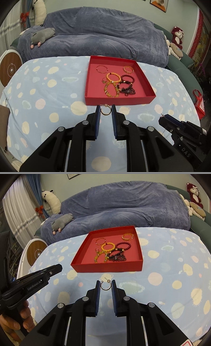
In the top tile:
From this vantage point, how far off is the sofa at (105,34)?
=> Around 1012 mm.
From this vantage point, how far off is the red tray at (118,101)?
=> Around 244 mm.
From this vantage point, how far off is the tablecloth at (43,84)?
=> Around 270 mm.
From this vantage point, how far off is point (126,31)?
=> Around 1013 mm.
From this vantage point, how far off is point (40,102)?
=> Around 216 mm.
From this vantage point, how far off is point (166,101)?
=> Around 301 mm.
